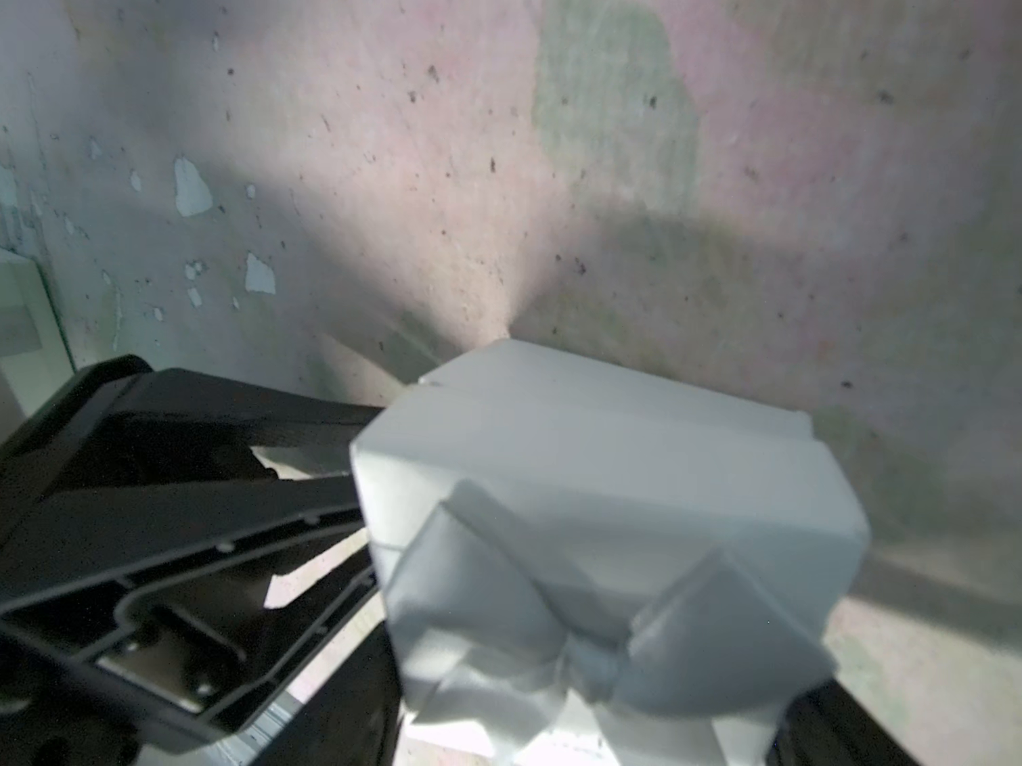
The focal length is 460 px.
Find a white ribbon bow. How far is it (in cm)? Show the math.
Pixel: (714, 651)
Endpoints: (385, 601), (792, 699)
Span in the image = sqrt((792 - 385)**2 + (699 - 601)**2) = 419 px
Physical span ~ 6.4 cm
Depth = focal length * physical span / span in the image = 460 * 6.4 / 419 = 7.0 cm
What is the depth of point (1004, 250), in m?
0.07
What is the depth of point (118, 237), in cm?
17.8
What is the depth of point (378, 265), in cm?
12.7
